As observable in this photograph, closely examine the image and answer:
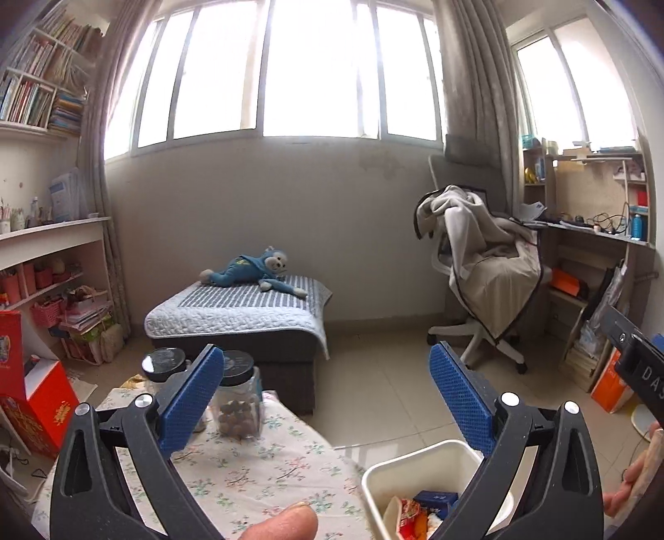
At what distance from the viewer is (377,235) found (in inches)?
51.65

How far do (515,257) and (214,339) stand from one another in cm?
111.4

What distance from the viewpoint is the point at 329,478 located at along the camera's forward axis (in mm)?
332

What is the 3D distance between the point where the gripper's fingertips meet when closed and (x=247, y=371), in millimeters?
335

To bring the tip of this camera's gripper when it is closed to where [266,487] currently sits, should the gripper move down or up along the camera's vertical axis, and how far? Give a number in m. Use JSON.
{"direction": "down", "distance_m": 0.315}

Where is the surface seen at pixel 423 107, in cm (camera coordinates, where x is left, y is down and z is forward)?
(-57.1, -99.2, 120.2)

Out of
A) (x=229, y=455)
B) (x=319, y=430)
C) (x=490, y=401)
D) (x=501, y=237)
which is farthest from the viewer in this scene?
(x=501, y=237)

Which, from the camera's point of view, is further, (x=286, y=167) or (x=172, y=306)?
(x=286, y=167)

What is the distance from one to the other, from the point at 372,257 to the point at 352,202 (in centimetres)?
30.4

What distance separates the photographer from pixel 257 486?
0.999 ft

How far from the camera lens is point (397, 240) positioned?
1.332 meters

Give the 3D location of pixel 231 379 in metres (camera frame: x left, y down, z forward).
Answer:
(0.160, 0.175, 0.384)

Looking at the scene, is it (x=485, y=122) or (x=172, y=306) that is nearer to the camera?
(x=172, y=306)

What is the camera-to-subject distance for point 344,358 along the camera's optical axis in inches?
46.20

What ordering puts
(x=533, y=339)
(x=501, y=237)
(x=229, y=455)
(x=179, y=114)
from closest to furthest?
(x=229, y=455) → (x=501, y=237) → (x=179, y=114) → (x=533, y=339)

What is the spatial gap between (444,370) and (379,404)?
88.9 centimetres

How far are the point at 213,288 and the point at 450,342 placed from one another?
119.6cm

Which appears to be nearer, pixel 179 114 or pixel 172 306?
pixel 172 306

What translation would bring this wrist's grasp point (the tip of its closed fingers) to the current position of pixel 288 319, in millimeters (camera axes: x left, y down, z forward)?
(107, 88, 572)

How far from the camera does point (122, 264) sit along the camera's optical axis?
113.6 centimetres

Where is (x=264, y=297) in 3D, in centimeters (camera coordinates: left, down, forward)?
(20.9, 7.5, 84.0)

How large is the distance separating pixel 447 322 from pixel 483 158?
1.006 m

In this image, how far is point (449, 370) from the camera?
0.308 feet

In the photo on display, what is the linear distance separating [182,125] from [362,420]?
1627 millimetres

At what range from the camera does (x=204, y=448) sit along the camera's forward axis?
366 millimetres

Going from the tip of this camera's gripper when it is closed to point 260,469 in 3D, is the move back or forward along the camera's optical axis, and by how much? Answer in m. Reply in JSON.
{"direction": "forward", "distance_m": 0.212}

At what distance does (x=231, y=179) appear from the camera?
3.750 ft
